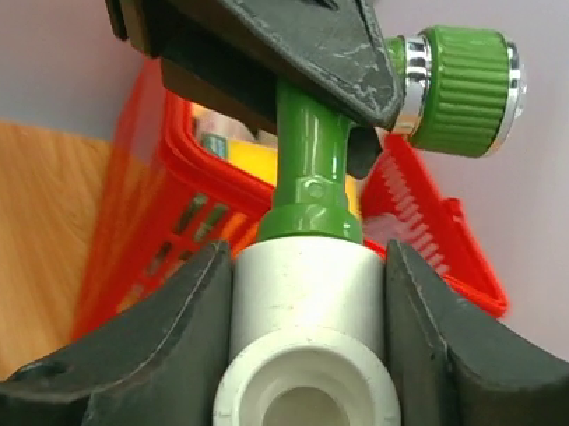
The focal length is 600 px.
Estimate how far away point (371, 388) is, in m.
0.107
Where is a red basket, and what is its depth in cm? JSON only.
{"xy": [182, 200], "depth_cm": 38.8}
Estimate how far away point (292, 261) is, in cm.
12.6
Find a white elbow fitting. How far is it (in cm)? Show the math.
Pixel: (305, 405)
Endpoints: (222, 378), (389, 378)
Apparent size = 389 − 222 = 167 px
Actual size ≈ 3.0 cm
Depth = focal length × actual size ÷ apparent size = 600 × 3.0 ÷ 167 = 10.8 cm
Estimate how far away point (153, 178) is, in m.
0.414
